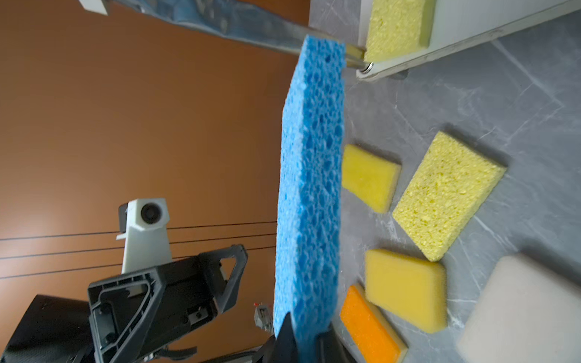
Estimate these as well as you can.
Query: Tell me how much more distant pixel (203, 79) is than pixel (445, 212).
Result: 13 in behind.
Query: which is nearer, pixel (559, 128) or pixel (453, 139)
Result: The closer one is pixel (559, 128).
Query: How far is pixel (445, 212) to pixel (559, 128)?
Result: Around 5 in, point to point.
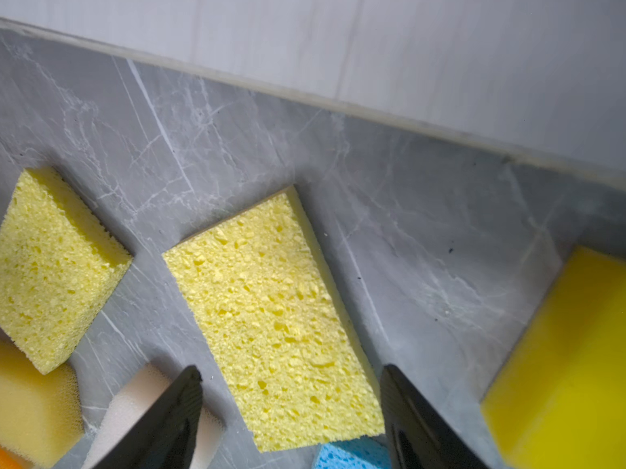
Query: Tell me how much more distant pixel (114, 294) is than pixel (151, 12).
Result: 4 in behind.
Query: How far is pixel (151, 12) to pixel (297, 263)?
Result: Around 4 in, point to point.
